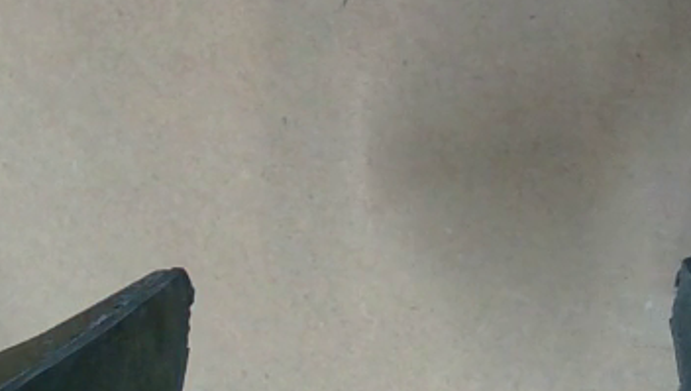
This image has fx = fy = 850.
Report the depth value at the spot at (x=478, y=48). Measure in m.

Estimated at 0.159 m.

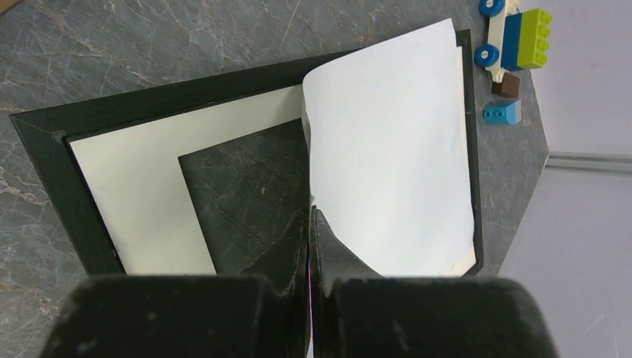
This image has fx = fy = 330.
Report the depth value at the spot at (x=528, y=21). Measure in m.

Estimated at 0.400 m.

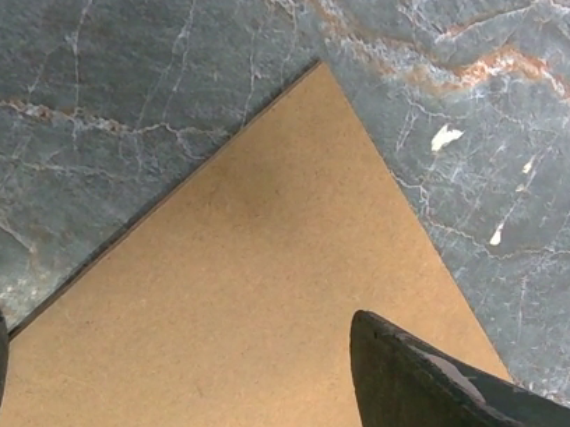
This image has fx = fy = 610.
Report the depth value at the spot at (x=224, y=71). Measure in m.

Estimated at 0.144 m.

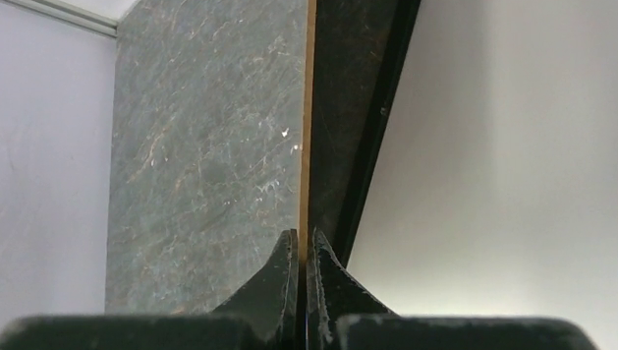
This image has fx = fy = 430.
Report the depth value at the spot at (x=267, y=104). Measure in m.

Estimated at 0.465 m.

